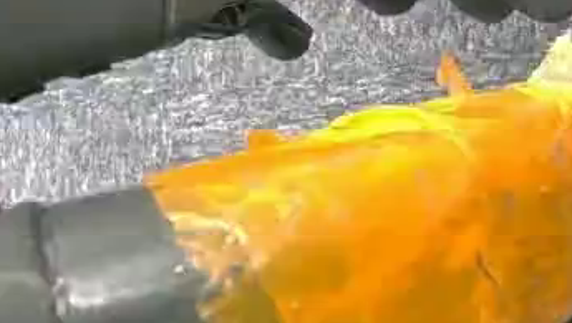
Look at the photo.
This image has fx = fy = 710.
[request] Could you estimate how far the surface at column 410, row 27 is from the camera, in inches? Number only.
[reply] 28.4
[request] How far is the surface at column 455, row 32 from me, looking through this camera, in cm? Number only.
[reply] 69.8
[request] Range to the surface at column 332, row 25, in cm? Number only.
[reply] 76.7
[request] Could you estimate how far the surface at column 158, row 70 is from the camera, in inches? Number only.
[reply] 34.8
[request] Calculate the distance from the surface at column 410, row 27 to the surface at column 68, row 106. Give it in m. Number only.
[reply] 0.458
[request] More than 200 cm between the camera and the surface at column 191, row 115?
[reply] Nope
